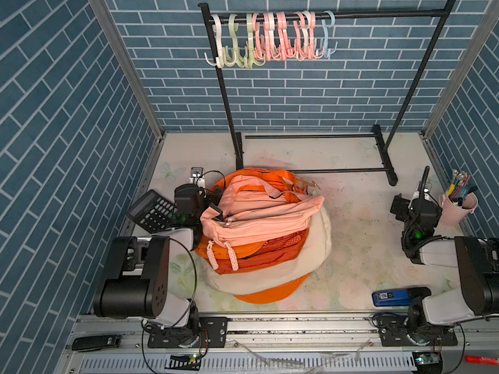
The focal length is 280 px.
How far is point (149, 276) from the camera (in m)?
0.454
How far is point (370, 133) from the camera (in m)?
1.252
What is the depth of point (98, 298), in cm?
43.7
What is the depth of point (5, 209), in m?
0.572
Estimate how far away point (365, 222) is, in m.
0.969
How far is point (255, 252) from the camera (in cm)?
75.0
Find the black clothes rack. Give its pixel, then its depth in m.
(237, 137), 1.221 m
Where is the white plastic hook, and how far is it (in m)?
(218, 62), 0.724 m
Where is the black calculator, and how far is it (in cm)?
(155, 213), 95.6 cm
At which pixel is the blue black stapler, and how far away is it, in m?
(408, 295), 0.775 m
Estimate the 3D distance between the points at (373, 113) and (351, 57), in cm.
29.4
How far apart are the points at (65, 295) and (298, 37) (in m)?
0.907
